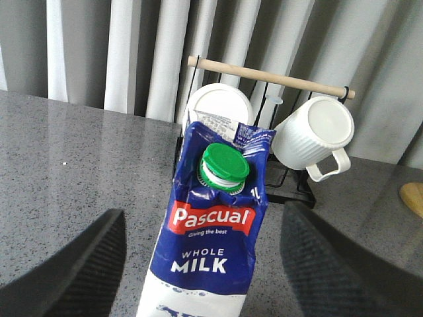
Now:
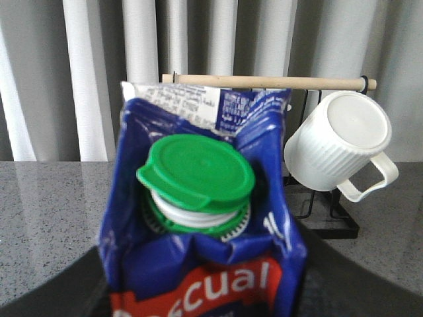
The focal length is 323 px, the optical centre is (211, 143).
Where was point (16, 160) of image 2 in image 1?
[51, 97]
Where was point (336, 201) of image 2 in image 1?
[304, 179]
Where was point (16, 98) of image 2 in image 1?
[61, 47]
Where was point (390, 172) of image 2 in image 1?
[344, 164]
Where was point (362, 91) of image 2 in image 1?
[342, 98]
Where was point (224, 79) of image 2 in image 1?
[236, 69]
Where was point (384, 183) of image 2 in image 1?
[338, 171]
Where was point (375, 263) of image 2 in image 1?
hidden
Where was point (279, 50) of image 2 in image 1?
[287, 48]
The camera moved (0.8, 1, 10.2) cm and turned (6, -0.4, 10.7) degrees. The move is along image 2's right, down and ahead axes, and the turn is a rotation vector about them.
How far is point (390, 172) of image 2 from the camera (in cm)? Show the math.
Same point in image 1: (344, 164)
Lens distortion: small
Corrected for the turn = (344, 164) rotated by (-6, 0.4, -10.7) degrees = (353, 173)
Disparity in x = 353 - 390 = -37 px
Pixels from centre = 353 - 211 = 142 px
Depth = (focal length × move right - pixels from centre × move ahead) / disparity = (323 × 0.8 - 142 × 10.2) / (-37) = (258.4 - 1448.4) / (-37) = -1190 / (-37) = 32.2 cm
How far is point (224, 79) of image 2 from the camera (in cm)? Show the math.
Same point in image 1: (236, 69)
Lens distortion: small
Corrected for the turn = (236, 69) rotated by (-6, 0.4, -10.7) degrees = (227, 100)
Disparity in y = 100 - 79 = 21 px
Pixels from centre = 100 - 143 = -43 px
Depth = (focal length × move down - pixels from centre × move ahead) / disparity = (323 × 1 - (-43) × 10.2) / 21 = (323 - (-438.6)) / 21 = 761.6 / 21 = 36.3 cm
